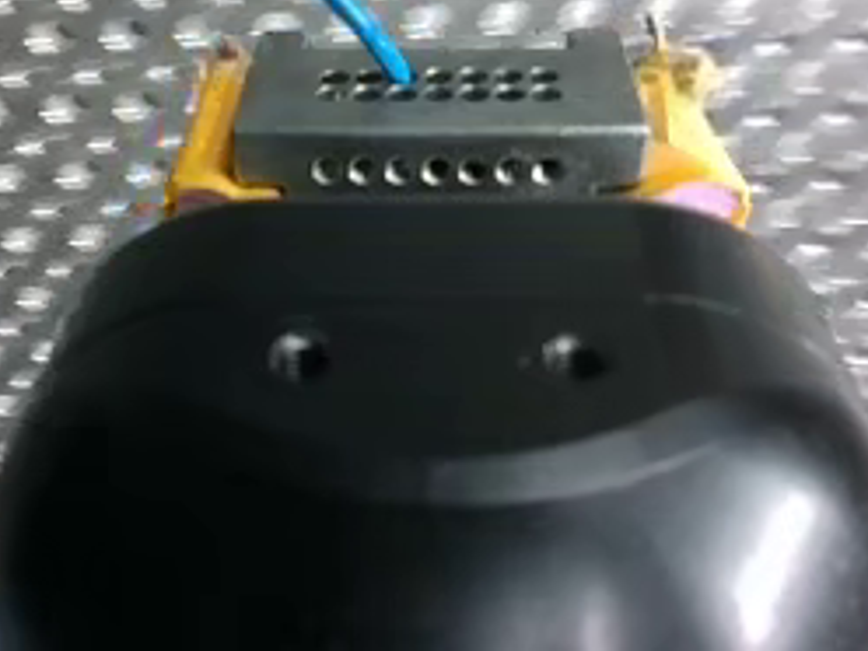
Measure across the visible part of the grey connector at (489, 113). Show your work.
Physical span ≈ 4.8 cm
Edge pixels: (236, 113), (642, 113)
Apparent span = 642 - 236 = 406 px
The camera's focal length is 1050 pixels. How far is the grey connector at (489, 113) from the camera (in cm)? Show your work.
Depth = focal length * physical span / apparent span = 1050 * 4.8 / 406 = 12.4 cm
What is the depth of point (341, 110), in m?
0.12
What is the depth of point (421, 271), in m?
0.09
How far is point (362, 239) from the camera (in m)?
0.09
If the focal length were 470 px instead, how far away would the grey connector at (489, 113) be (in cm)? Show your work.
Depth = focal length * physical span / apparent span = 470 * 4.8 / 406 = 5.6 cm
